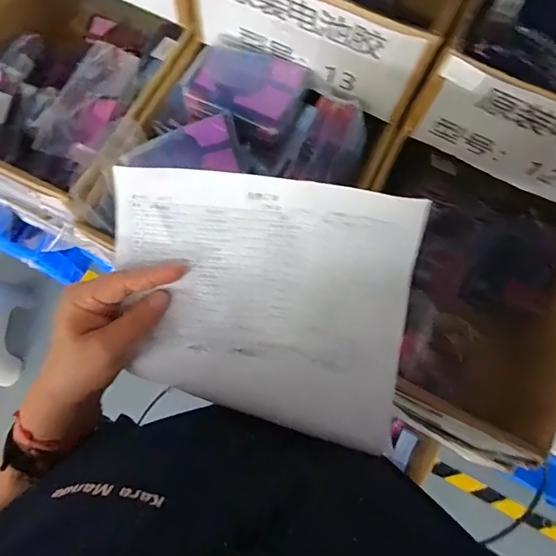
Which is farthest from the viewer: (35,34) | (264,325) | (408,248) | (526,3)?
(35,34)

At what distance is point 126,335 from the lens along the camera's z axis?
1.067 ft

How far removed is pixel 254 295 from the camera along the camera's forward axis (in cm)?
34.5

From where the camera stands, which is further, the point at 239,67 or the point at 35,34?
the point at 35,34

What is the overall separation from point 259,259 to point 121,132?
0.202 m

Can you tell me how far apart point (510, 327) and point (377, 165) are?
211mm

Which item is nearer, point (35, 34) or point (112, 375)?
point (112, 375)

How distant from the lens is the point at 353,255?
0.330 m

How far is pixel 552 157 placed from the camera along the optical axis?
385 mm

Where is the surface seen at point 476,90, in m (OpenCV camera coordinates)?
(0.152, -0.144, 0.353)

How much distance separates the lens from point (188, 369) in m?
0.358

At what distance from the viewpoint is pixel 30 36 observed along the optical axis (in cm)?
50.6

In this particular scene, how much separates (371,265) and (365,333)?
2.07 inches

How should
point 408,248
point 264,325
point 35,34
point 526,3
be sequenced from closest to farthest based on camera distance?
point 408,248, point 264,325, point 526,3, point 35,34

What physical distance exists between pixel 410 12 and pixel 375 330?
342 mm

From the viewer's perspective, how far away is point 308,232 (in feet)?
1.082

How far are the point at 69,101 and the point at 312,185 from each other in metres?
0.312

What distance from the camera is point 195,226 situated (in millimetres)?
328

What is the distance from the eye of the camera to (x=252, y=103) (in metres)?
0.414

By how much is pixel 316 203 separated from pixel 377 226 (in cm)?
4.5

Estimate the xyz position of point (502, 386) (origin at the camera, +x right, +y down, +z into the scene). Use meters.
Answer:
(0.217, 0.104, 0.456)

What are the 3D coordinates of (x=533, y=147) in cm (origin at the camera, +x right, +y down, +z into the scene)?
(21.0, -10.7, 38.2)

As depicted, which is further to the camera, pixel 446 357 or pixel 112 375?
pixel 446 357
